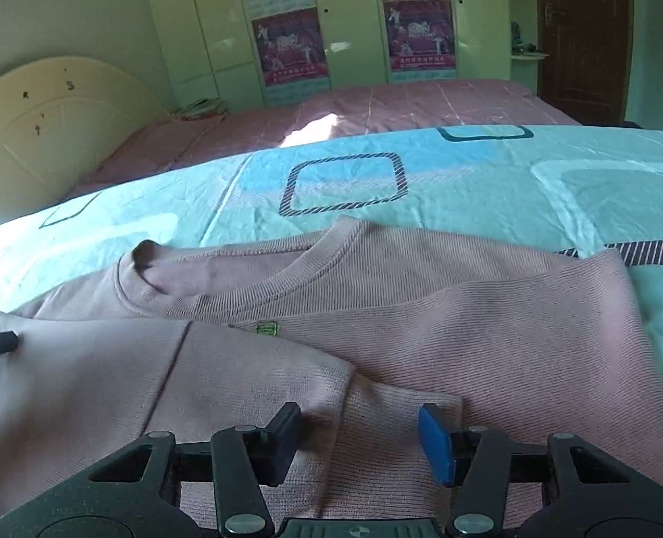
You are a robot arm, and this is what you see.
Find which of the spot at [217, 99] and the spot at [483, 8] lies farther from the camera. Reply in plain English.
In this photo, of the spot at [217, 99] and the spot at [483, 8], the more distant one is the spot at [217, 99].

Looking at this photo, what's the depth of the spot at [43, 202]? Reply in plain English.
The camera sees the spot at [43, 202] at a depth of 1.19 metres.

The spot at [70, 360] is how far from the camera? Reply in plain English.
The spot at [70, 360] lies at roughly 0.21 metres from the camera.

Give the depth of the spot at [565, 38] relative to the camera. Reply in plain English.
Judging by eye, the spot at [565, 38] is 2.09 metres from the camera.

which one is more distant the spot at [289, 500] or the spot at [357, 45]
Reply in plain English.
Of the spot at [289, 500] and the spot at [357, 45], the more distant from the viewpoint is the spot at [357, 45].

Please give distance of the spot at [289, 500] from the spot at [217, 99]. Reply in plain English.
The spot at [289, 500] and the spot at [217, 99] sit about 2.51 metres from each other.

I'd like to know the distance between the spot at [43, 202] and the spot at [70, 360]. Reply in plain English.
The vector from the spot at [43, 202] to the spot at [70, 360] has a length of 1.40 metres.

